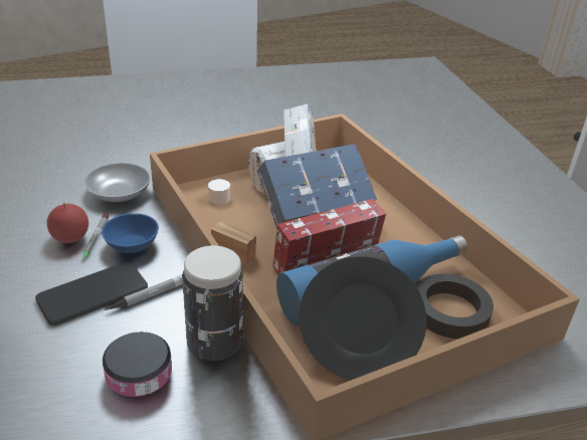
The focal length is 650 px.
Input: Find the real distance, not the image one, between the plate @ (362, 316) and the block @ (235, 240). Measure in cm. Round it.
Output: Close to 25 cm.
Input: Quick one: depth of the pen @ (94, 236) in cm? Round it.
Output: Roughly 104 cm.
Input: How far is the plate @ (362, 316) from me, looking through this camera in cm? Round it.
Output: Somewhere near 86 cm.
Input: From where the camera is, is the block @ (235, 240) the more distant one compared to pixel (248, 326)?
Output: Yes.
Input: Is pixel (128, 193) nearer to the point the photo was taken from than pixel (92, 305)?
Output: No.
